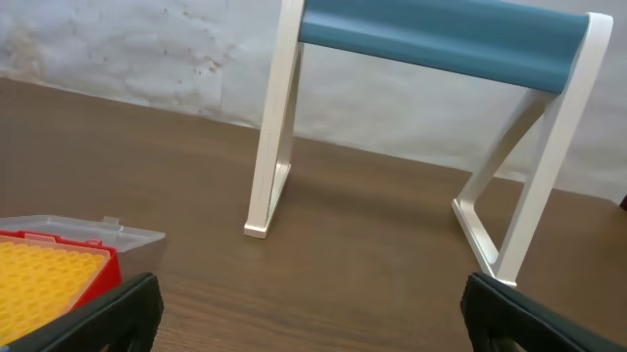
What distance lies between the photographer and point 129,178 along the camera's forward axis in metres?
0.421

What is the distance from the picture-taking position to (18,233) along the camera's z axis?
240mm

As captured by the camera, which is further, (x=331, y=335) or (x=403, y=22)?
(x=403, y=22)

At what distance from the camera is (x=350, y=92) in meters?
0.584

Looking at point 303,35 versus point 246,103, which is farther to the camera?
point 246,103

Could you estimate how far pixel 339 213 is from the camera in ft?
1.414

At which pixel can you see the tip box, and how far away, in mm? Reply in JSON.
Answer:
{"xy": [49, 269], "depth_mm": 218}

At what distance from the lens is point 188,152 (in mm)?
504

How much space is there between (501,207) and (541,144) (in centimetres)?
23.6

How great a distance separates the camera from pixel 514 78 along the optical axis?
0.982 feet

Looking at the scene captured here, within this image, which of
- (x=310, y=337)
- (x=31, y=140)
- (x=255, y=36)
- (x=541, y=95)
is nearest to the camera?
(x=310, y=337)

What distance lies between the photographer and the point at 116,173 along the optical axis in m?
0.424

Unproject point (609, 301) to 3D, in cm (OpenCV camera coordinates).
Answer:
(34.4, 14.3, 36.8)

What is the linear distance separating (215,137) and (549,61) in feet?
1.556

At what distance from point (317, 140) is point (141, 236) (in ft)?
1.240

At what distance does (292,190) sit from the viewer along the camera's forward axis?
1.514ft

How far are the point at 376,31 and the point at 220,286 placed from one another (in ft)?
0.919

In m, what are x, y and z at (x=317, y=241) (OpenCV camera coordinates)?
(0.008, 0.074, 0.377)
